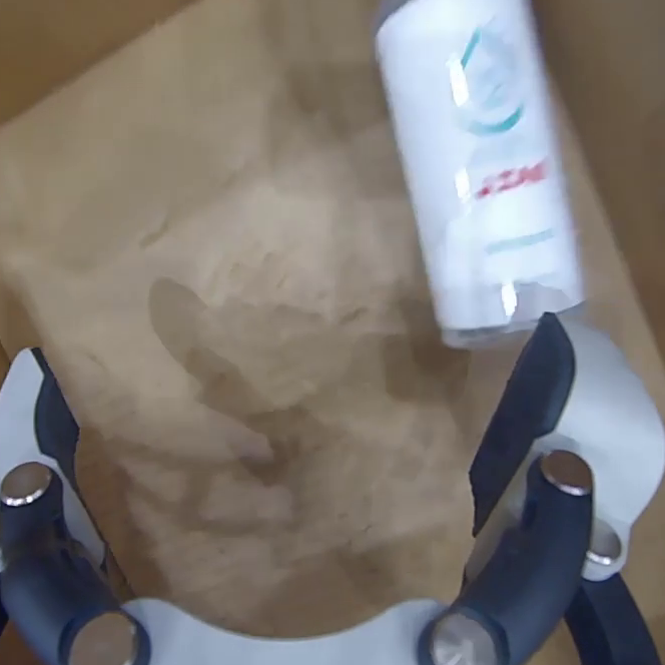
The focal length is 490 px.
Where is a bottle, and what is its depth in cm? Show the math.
Location: (466, 88)
Opposite edges: (386, 92), (540, 57)
Apparent span = sqrt((540 - 386)^2 + (92 - 57)^2) = 158 px
True span ≈ 4.1 cm
Depth = focal length * true span / apparent span = 490 * 4.1 / 158 = 12.7 cm
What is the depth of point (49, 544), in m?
0.07
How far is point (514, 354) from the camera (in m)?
0.16
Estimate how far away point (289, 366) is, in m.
0.17
